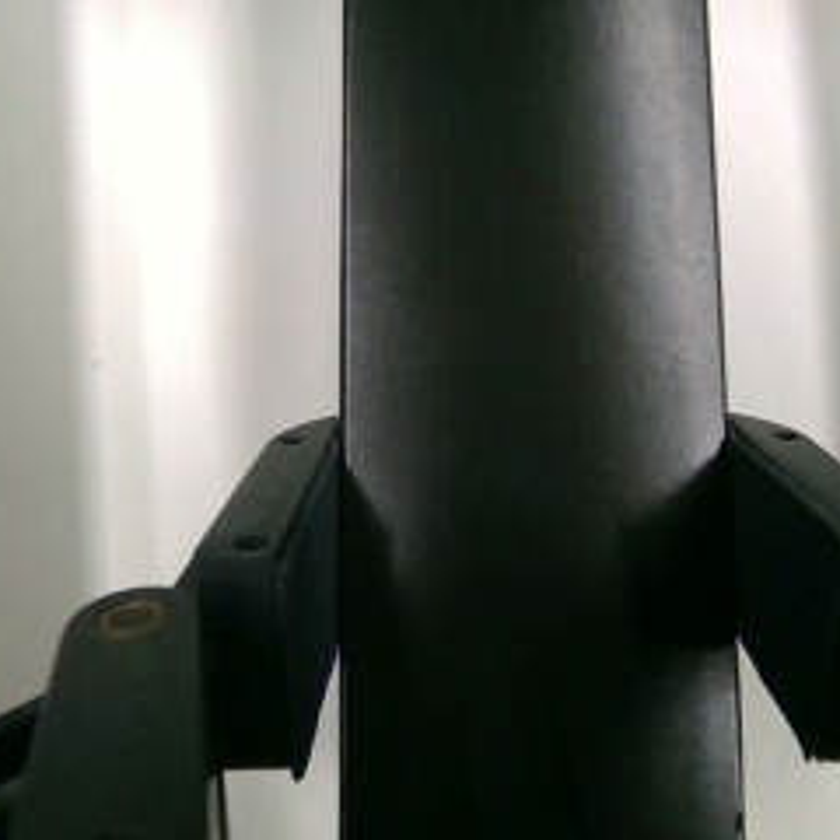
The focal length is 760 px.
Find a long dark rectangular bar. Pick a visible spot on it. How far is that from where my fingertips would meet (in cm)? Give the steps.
Where the fingertips would meet: pixel (527, 478), depth ≈ 11.2 cm
Long dark rectangular bar: pixel (537, 628), depth ≈ 8.6 cm
Ahead = object depth - fingertip depth = 8.6 - 11.2 = -2.6 cm
Right of the fingertips ≈ -0.1 cm
Down from the fingertips ≈ 1.5 cm
Straight-line distance = √(ahead² + right² + down²) = √((-2.6)² + (-0.1)² + 1.5²) = 3.0 cm
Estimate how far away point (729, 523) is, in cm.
8.9
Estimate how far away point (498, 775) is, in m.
0.083
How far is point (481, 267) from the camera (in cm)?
9.3
